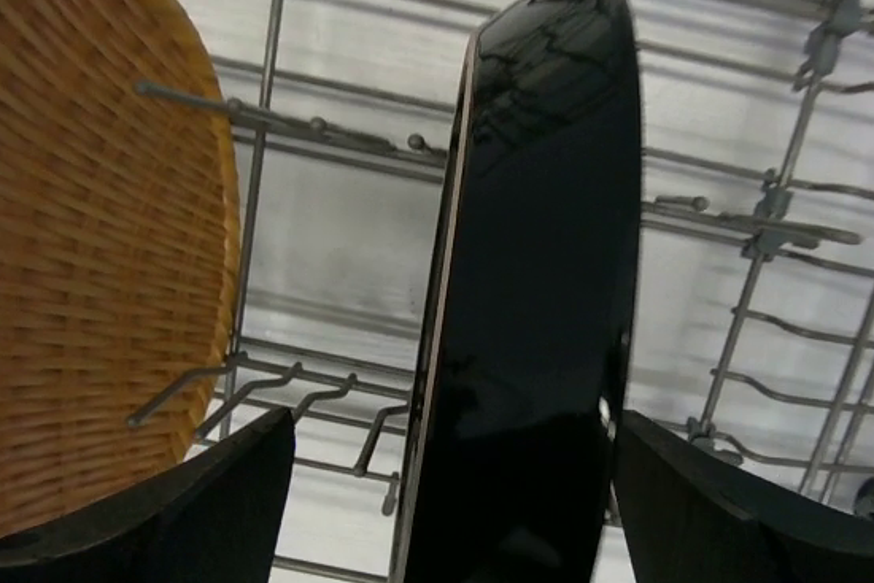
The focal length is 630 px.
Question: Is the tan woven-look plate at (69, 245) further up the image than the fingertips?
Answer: Yep.

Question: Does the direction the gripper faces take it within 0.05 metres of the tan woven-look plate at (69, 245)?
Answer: Nope.

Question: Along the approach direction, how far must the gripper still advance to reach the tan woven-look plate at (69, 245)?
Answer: Around 5.1 centimetres.

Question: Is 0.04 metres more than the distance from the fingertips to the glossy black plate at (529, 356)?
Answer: Nope.

